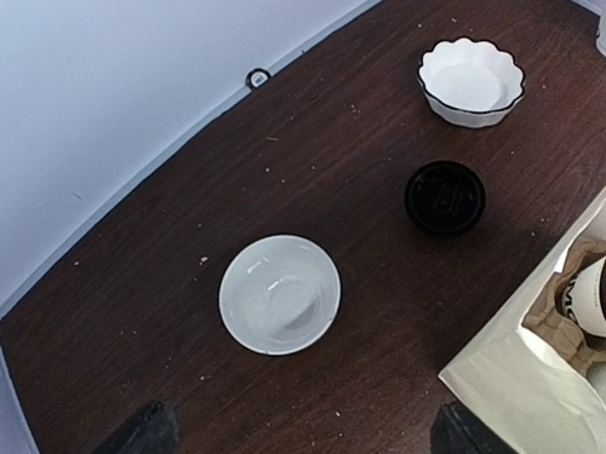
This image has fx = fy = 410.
How far into the scene is pixel [379, 57], counting from the camera? A rough figure will do.
Answer:
Roughly 56 cm.
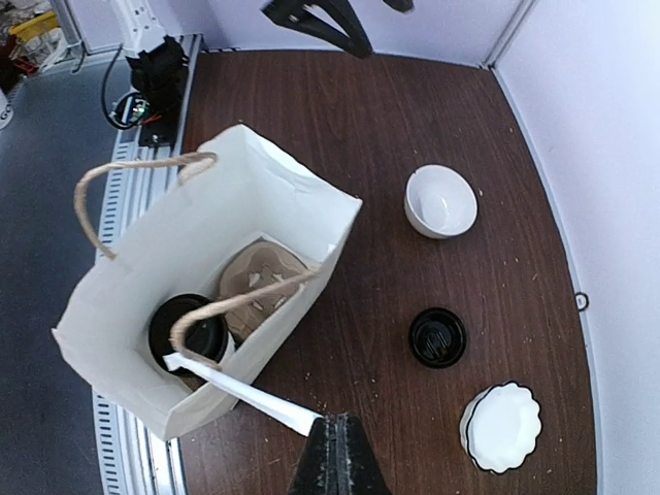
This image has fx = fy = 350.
How far into the scene is pixel [540, 86], counting from the camera? A rough figure will do.
Answer:
Roughly 64 cm.
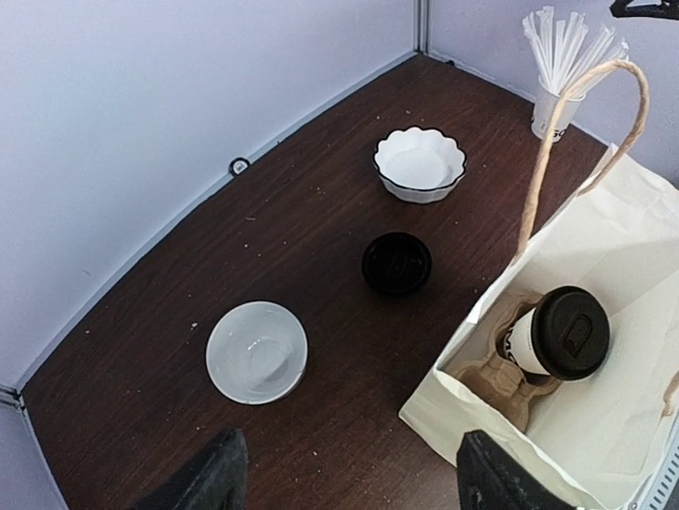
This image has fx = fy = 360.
How far into the scene is pixel [83, 276], counting from the camera? A rough figure will do.
Answer:
Roughly 48 cm.
